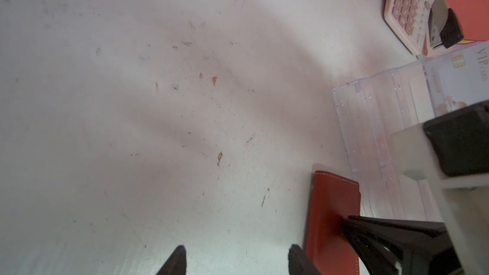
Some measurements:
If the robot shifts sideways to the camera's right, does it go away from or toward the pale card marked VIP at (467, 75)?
toward

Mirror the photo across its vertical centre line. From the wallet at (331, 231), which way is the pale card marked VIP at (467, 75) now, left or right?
left

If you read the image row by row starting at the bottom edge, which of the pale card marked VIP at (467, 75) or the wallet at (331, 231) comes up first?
the wallet

